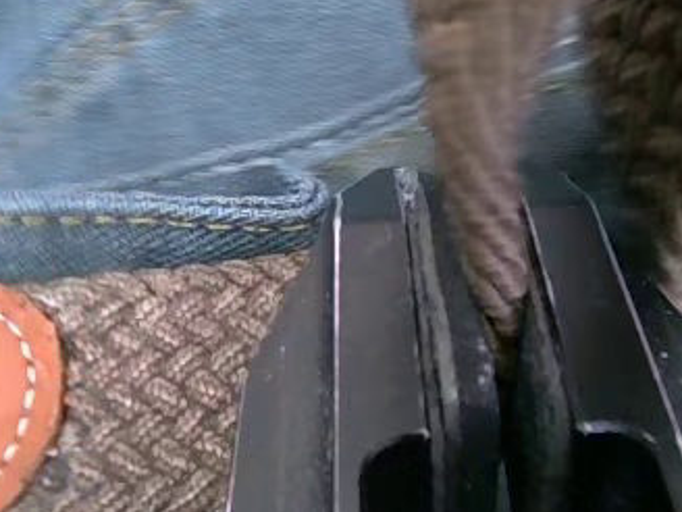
camera-to-pixel (x=277, y=5) distance - 5.4 inches
pixel (x=140, y=288)–pixel (x=152, y=119) distance - 2.1 inches
pixel (x=213, y=479) z-depth - 3.5 inches
pixel (x=152, y=119) distance from lens - 5.5 inches
